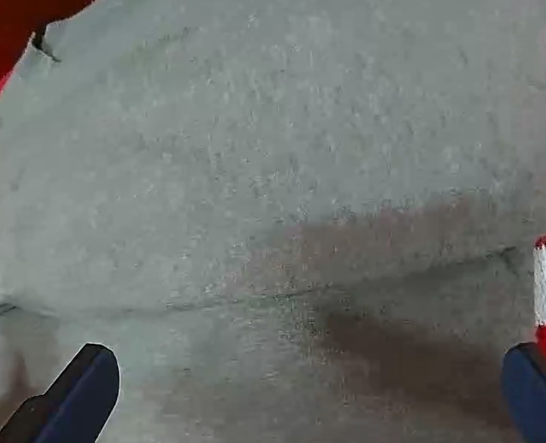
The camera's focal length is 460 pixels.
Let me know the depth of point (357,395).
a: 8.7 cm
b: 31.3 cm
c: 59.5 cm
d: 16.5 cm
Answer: d
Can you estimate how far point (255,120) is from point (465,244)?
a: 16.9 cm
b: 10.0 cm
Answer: b
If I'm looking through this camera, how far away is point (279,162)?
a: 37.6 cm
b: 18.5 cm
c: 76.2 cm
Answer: b
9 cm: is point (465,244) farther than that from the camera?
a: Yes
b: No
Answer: a
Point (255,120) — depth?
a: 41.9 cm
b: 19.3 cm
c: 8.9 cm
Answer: b
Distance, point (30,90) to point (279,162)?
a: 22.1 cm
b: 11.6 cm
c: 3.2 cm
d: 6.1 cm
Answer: a
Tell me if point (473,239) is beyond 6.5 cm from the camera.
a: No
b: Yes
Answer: b
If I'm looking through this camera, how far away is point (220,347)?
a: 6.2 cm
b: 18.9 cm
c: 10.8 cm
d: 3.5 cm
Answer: b
